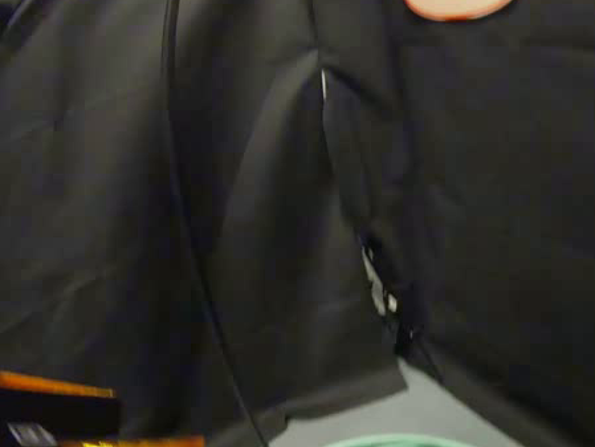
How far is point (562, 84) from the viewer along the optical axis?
471mm

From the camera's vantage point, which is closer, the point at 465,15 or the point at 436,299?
the point at 465,15

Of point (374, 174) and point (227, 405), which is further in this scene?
point (227, 405)

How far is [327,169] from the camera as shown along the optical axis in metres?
0.899

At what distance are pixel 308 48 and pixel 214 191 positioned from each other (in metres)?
0.369

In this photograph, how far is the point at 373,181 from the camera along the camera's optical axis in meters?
0.878

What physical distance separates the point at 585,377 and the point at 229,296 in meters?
0.742

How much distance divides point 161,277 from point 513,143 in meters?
0.750

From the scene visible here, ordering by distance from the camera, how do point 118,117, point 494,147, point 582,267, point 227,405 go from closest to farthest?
point 582,267, point 494,147, point 118,117, point 227,405

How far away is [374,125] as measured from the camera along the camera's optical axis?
2.688 feet

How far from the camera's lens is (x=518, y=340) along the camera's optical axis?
25.87 inches

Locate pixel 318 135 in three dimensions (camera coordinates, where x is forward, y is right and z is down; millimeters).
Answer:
(876, 34, -205)

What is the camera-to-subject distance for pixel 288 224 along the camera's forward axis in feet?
2.992

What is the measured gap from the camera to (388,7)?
0.682 m

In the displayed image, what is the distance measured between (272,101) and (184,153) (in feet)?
0.659

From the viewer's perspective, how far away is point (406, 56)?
692 mm

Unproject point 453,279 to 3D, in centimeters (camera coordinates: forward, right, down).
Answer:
(75.6, 29.3, 11.6)

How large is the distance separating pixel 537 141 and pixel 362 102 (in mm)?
380

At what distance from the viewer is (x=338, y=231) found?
0.927 meters

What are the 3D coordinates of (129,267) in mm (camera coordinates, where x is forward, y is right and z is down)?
(893, -376, 83)

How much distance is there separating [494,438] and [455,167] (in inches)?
22.70

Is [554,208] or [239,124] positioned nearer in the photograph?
[554,208]

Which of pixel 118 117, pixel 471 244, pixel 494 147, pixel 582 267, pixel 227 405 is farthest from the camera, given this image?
pixel 227 405
